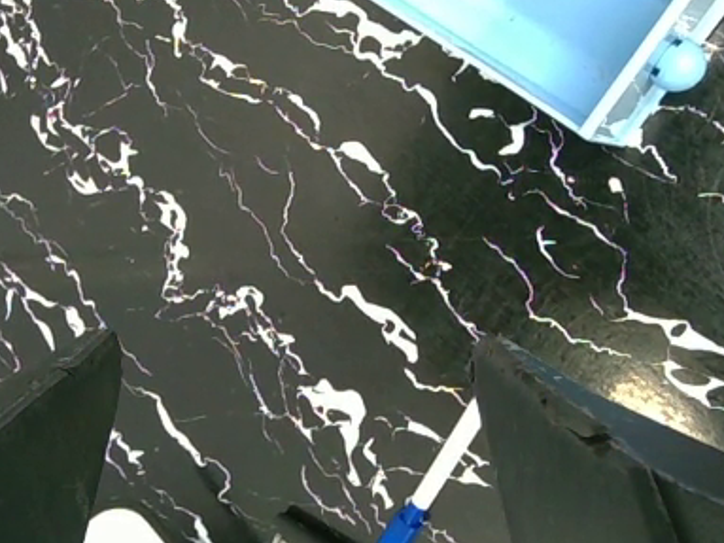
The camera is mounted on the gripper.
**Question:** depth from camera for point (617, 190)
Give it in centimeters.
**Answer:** Around 32 centimeters.

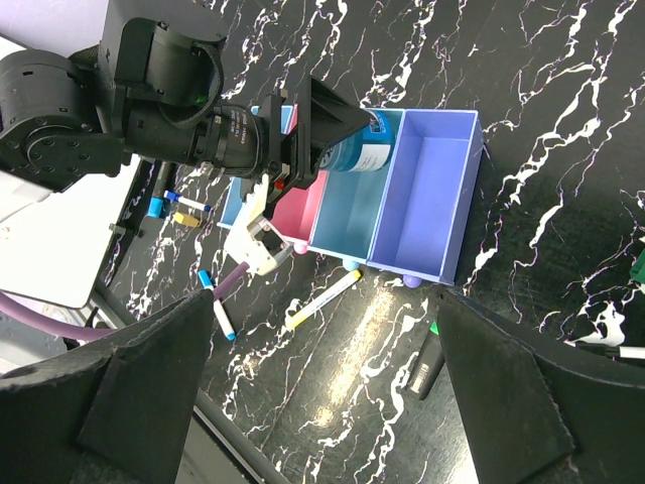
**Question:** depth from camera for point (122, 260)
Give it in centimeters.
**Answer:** Around 75 centimeters.

